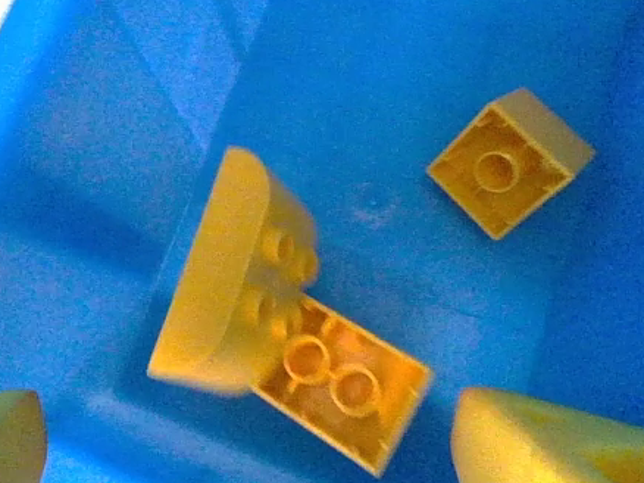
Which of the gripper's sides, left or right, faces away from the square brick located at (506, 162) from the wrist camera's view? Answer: left
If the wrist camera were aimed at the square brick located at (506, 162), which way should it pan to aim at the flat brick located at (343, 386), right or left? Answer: left
